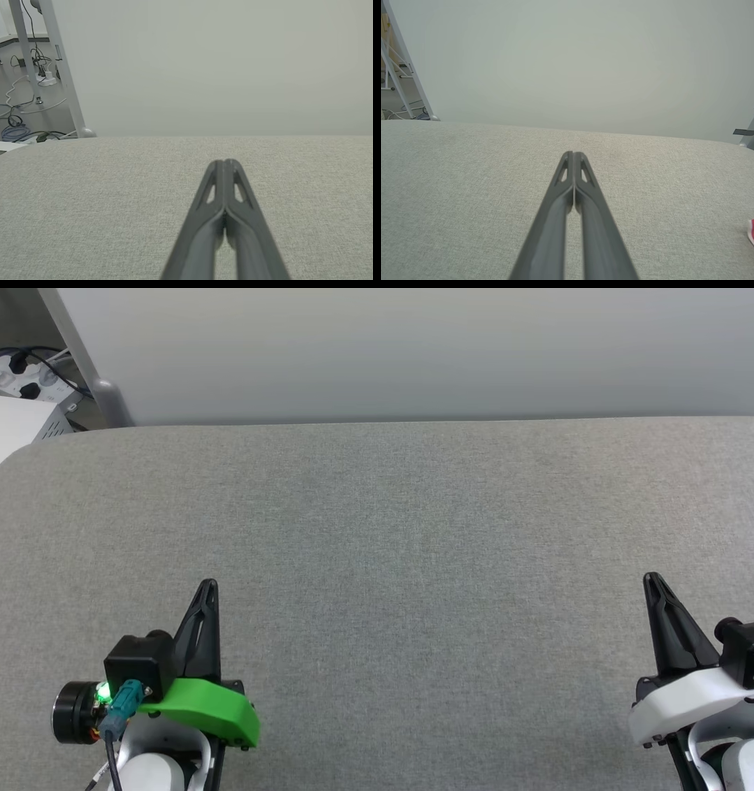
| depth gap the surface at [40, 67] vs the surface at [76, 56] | 126.5 cm. |
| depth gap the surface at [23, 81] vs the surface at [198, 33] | 133.3 cm. |
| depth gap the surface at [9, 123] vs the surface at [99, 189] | 99.7 cm. |
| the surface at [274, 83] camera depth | 62.4 cm. |
